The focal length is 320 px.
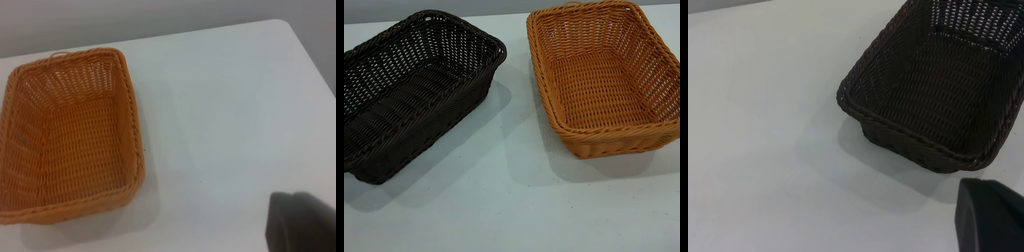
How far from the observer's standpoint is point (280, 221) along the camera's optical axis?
110 millimetres

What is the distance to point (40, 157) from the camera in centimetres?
49.6

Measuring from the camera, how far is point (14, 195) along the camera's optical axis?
41.2cm

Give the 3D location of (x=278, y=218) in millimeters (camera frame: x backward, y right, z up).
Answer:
(-113, 40, -31)

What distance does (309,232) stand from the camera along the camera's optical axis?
94 millimetres

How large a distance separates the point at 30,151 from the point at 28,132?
0.030 m

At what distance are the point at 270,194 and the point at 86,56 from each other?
0.347 meters

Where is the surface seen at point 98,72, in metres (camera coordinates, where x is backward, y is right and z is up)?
(-0.542, -0.113, 0.095)

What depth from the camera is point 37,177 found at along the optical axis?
0.472m

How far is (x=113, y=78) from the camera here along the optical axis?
553 mm

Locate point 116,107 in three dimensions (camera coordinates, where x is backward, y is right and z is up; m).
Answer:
(-0.556, -0.084, 0.037)

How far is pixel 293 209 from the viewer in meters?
0.110

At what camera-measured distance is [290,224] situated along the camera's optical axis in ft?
0.330

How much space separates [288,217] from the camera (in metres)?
0.104
